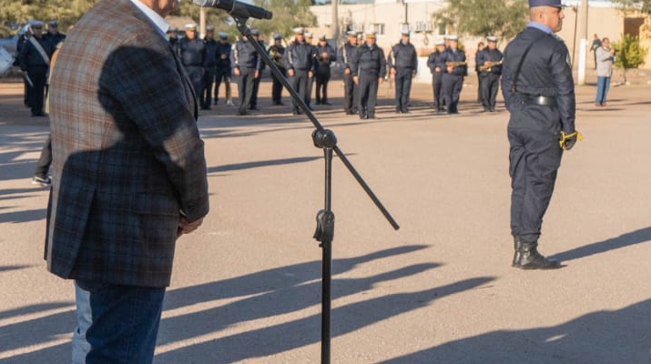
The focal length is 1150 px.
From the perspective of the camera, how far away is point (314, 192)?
12.2 m

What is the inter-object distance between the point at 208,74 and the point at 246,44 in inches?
52.5

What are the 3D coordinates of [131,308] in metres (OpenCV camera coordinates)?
(-0.58, 0.38, 3.52)

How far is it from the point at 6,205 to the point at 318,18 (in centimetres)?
6596

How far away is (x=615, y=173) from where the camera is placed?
14.3 m

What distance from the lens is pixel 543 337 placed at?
638cm

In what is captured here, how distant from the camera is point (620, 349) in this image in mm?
6106

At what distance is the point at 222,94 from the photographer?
3643 centimetres

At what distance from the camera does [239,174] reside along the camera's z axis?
45.1 feet

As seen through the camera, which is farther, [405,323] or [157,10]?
[405,323]

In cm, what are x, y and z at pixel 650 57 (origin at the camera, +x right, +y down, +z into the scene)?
(1726, -660, 5993)

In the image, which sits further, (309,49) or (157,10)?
(309,49)

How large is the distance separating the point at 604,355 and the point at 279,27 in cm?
6742

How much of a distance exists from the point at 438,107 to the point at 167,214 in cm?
2422

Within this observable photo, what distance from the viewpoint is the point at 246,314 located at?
6.88 metres

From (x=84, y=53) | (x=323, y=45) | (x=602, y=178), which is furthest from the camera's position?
(x=323, y=45)

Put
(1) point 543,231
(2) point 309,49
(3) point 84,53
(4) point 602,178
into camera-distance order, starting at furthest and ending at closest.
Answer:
(2) point 309,49
(4) point 602,178
(1) point 543,231
(3) point 84,53

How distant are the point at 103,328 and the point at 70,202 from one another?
0.39 m

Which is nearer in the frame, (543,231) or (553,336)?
(553,336)

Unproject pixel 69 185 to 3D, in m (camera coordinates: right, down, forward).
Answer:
(-0.76, 0.01, 3.48)

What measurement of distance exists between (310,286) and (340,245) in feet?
5.36

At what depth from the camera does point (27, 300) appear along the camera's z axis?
7170 millimetres

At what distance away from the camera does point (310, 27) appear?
71242 mm
